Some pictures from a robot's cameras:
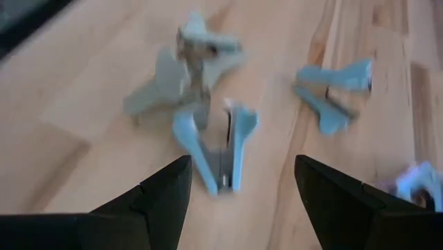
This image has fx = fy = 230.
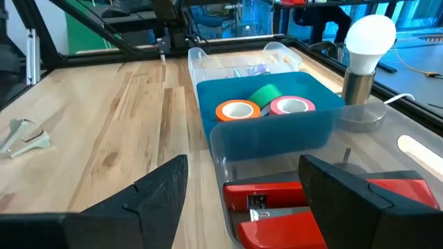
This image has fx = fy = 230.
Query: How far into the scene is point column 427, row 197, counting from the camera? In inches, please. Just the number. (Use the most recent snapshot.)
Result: 7.4
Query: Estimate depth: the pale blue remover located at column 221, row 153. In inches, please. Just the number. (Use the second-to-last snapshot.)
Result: 5.5
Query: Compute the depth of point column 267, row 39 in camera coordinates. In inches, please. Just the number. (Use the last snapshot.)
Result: 30.3
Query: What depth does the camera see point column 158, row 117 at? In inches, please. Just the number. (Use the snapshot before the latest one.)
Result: 6.2
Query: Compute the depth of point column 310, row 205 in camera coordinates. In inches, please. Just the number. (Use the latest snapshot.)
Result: 3.7
